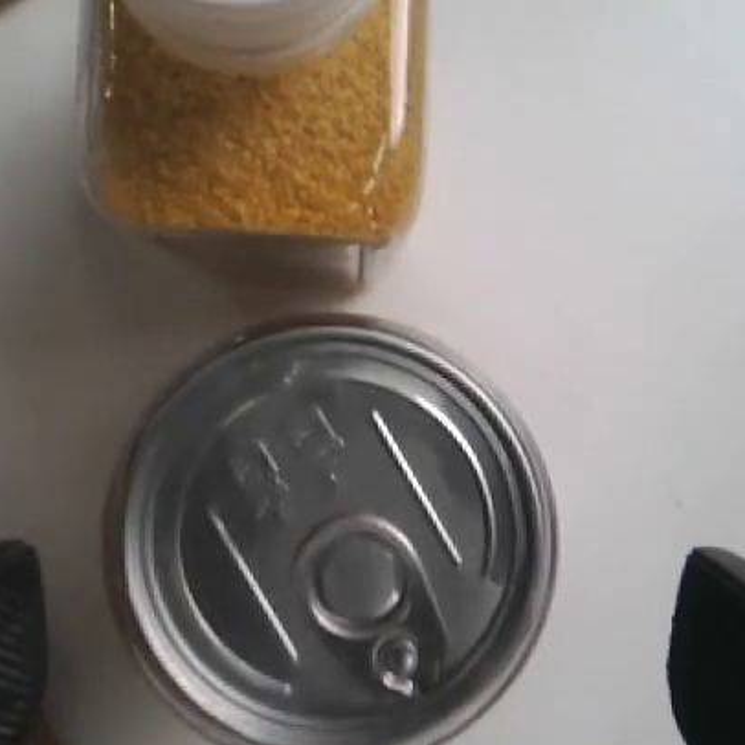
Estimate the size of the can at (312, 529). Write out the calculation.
True size ≈ 7.4 cm
Opposite edges: (170, 387), (489, 706)
Size in the image = √((489 - 170)² + (706 - 387)²) = 451 px
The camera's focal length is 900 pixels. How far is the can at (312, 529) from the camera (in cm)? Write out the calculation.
Depth = focal length × true size / size in the image = 900 × 7.4 / 451 = 14.8 cm
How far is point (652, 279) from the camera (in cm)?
26.6
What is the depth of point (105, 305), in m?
0.265
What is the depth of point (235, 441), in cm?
14.6
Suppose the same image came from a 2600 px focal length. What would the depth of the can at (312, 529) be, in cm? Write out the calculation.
Depth = focal length × true size / size in the image = 2600 × 7.4 / 451 = 42.7 cm
